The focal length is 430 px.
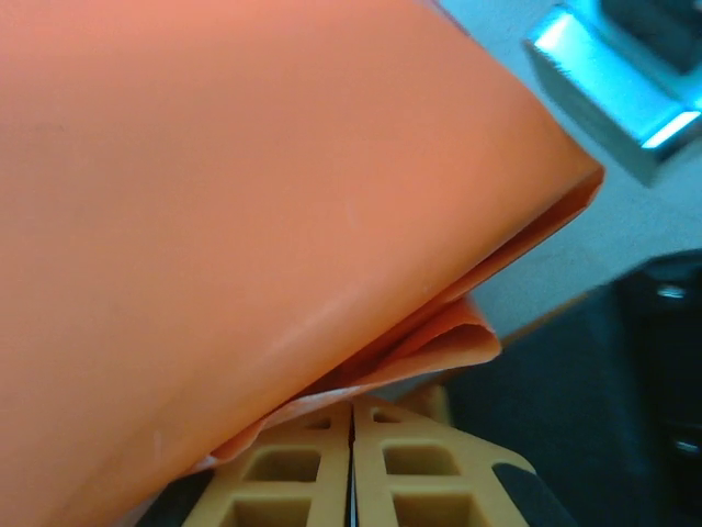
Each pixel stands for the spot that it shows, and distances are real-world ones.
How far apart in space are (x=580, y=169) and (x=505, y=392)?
1.73 inches

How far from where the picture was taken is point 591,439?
0.073 metres

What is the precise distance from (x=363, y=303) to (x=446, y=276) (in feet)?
0.056

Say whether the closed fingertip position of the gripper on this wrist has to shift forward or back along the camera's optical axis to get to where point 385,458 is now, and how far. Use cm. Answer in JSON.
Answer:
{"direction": "back", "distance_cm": 2.5}

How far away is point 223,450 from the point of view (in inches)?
2.42

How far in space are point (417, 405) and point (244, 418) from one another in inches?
1.83

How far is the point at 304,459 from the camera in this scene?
0.236 ft

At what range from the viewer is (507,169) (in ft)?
0.244

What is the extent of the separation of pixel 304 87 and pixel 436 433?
2.55 inches

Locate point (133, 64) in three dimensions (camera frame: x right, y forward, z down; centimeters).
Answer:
(-3.9, 7.8, -3.6)

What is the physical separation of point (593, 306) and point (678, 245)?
153 mm

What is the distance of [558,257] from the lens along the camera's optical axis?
0.557ft

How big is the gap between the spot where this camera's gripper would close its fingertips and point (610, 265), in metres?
0.138

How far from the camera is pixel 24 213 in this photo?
6.5 centimetres

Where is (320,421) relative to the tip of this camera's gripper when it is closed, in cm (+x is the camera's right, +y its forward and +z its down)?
(-0.6, -1.3, -0.4)

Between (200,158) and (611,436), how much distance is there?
0.083 m

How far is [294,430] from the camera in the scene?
7.6 centimetres

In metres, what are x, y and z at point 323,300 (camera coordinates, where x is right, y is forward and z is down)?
(-0.003, 0.062, 0.006)

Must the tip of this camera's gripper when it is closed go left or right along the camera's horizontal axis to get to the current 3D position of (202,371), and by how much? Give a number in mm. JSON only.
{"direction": "left", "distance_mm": 21}

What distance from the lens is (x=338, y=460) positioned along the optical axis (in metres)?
0.066

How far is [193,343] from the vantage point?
60 mm

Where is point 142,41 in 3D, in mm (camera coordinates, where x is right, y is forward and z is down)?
(-39, 80, -41)
